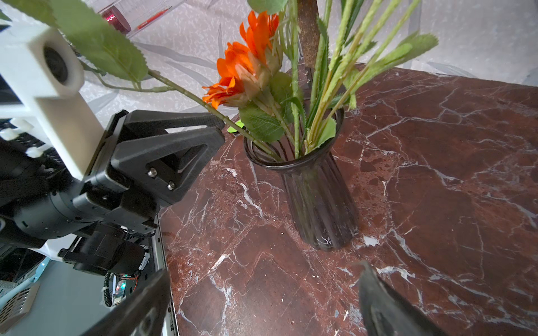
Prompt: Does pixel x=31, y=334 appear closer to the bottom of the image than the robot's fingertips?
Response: yes

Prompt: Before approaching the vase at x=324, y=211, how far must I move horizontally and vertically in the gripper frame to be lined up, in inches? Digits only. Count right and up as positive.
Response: [2.8, -2.2]

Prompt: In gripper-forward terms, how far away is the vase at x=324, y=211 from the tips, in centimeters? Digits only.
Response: 11.9

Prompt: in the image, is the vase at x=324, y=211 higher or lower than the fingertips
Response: higher

